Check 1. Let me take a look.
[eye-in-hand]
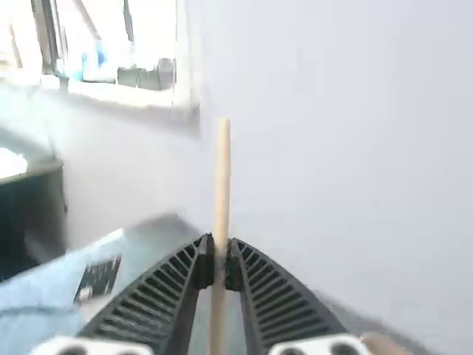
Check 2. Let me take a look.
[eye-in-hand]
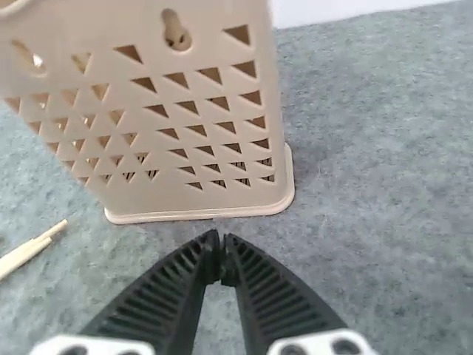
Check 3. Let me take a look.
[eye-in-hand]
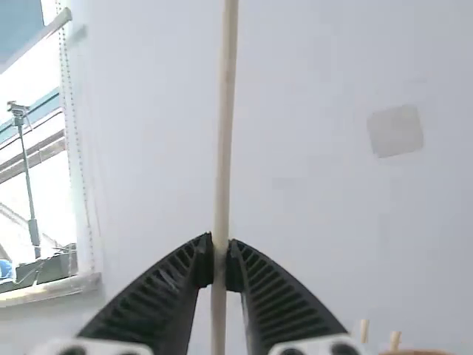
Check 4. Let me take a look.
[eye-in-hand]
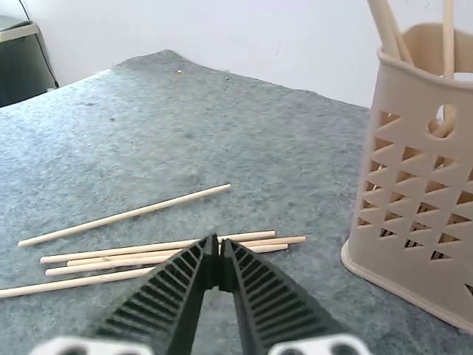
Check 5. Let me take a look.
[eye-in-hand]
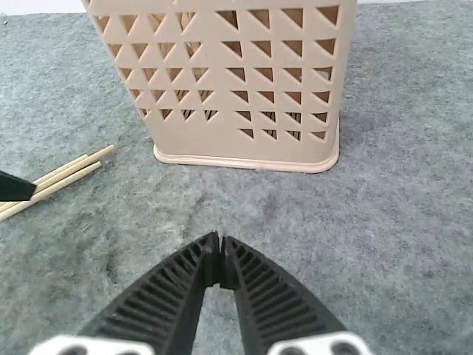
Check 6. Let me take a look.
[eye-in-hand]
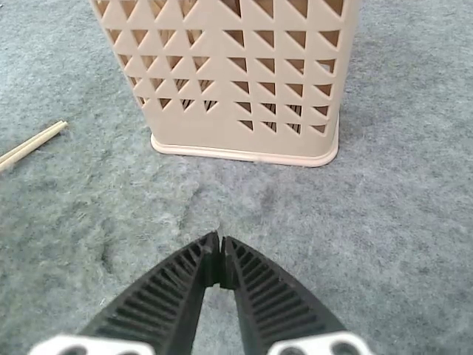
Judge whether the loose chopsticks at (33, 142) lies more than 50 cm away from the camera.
Nope

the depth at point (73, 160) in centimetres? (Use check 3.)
74.0

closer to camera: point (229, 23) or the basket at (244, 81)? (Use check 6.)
point (229, 23)

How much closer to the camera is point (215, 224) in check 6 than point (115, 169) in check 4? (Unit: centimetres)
15.0

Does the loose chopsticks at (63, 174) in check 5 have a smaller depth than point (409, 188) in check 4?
Nope

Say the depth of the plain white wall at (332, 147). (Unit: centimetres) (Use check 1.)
50.3

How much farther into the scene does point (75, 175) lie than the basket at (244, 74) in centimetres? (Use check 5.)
7.2

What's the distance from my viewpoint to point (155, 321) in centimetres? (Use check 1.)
8.4

